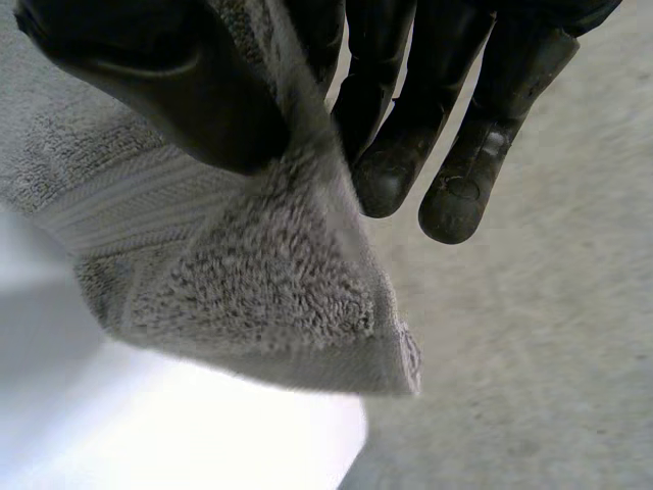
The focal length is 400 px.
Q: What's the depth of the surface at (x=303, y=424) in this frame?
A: 586mm.
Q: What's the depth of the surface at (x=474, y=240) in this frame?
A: 676mm.
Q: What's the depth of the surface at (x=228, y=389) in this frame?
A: 473mm.
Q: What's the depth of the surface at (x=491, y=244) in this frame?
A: 666mm.
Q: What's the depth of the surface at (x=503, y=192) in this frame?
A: 651mm.
